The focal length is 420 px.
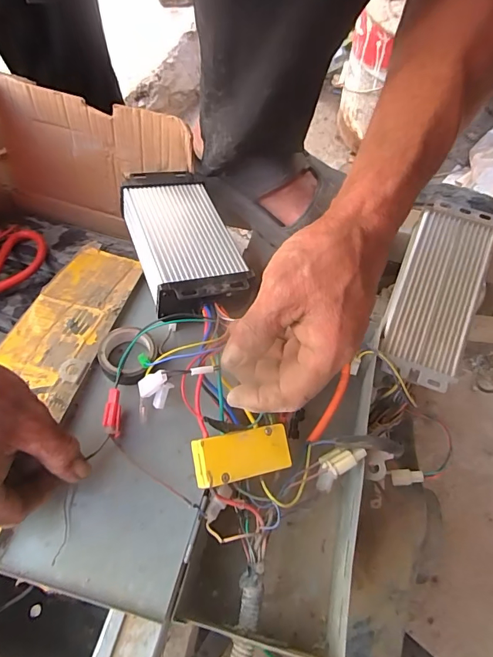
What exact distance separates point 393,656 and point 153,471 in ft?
1.24

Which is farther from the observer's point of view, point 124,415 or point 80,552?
point 124,415

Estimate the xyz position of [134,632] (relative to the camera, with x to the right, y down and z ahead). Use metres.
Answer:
(-0.077, 0.208, 0.288)

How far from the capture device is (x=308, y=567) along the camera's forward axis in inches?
15.60

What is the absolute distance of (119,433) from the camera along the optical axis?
0.34 m

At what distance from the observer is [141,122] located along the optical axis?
0.44 metres

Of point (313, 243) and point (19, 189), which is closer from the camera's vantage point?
point (313, 243)

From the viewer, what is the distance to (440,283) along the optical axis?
0.45 metres

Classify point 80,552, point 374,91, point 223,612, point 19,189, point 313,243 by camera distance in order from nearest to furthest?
point 313,243 < point 80,552 < point 223,612 < point 19,189 < point 374,91

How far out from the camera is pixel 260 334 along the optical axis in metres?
0.25

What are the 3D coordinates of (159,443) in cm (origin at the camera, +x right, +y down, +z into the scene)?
(-7.1, 9.4, 34.7)

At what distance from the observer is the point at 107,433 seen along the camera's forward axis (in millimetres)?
339

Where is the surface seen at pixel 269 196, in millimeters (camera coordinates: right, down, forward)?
(25, -149, 475)

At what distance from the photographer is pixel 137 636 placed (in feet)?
0.94

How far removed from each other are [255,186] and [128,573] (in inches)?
15.15

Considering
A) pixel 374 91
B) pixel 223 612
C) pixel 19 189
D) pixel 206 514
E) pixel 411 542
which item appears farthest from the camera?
pixel 374 91

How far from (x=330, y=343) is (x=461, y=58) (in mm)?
179

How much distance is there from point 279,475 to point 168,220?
26.7 cm

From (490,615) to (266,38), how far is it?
108.1cm

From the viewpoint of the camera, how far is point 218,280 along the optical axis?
1.207ft

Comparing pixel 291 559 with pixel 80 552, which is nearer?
pixel 80 552

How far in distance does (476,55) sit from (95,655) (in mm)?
442

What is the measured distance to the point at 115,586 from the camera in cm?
29.6
